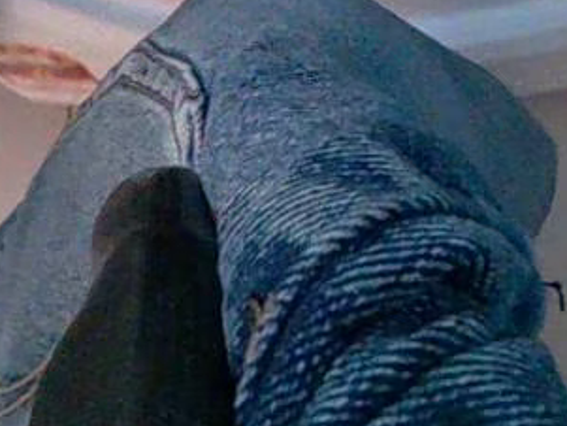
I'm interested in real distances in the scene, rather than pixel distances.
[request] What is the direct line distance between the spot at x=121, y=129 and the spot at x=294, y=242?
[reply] 2.8 inches
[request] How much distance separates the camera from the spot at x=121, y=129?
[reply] 5.0 inches
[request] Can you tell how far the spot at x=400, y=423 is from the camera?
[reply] 2.2 inches
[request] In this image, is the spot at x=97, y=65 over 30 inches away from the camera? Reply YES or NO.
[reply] NO
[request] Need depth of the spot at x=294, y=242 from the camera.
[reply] 2.5 inches
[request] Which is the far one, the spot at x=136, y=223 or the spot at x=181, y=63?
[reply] the spot at x=181, y=63
